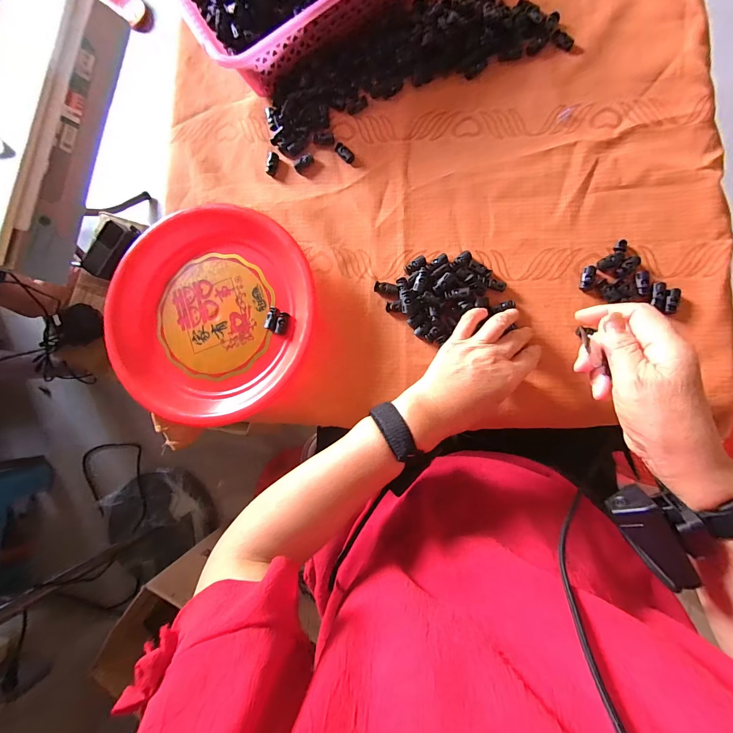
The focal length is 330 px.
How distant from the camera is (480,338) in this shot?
327 millimetres

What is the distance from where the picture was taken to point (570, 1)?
0.41m

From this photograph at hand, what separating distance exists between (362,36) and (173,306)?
1.394ft

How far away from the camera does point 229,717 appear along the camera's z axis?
16.4cm

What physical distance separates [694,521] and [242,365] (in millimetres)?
427

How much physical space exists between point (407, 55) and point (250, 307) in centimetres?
37.5

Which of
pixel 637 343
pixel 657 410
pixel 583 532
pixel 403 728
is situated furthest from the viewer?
pixel 583 532

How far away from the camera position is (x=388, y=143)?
1.383 ft

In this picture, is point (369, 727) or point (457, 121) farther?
point (457, 121)

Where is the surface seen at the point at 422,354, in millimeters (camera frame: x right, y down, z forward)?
(67, -14, 392)

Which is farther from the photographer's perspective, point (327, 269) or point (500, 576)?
point (327, 269)

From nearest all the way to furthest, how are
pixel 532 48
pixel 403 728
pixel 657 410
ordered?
pixel 403 728
pixel 657 410
pixel 532 48

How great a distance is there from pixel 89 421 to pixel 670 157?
1.42 metres

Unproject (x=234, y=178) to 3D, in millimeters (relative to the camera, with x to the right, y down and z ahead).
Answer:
(-177, -253, 446)

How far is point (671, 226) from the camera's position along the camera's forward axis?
382 millimetres

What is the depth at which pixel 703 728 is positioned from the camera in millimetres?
171

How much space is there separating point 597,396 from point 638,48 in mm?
432

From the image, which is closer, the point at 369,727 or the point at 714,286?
the point at 369,727

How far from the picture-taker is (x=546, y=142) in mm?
399

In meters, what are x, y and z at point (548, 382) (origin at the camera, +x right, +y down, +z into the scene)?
(0.205, 0.018, 0.375)

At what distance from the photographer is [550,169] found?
0.39 m

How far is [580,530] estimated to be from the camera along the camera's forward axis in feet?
1.14

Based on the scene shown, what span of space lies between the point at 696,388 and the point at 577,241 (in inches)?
8.81
